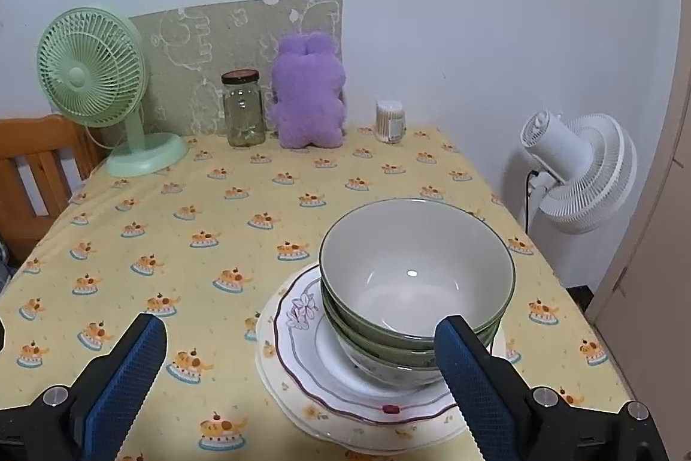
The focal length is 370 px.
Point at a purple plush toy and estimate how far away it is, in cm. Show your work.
Pixel: (308, 95)
Edges: (273, 90), (342, 90)
Apparent size = 342 - 273 = 69 px
True size: about 12.9 cm
Depth = focal length * true size / apparent size = 370 * 12.9 / 69 = 69.2 cm
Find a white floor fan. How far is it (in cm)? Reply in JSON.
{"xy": [584, 166], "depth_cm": 60.1}
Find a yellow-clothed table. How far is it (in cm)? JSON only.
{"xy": [194, 263], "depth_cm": 42.4}
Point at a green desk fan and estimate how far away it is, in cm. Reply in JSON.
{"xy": [92, 77], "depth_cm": 47.8}
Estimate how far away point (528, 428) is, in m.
0.06
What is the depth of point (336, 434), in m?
0.21
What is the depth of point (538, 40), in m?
0.65
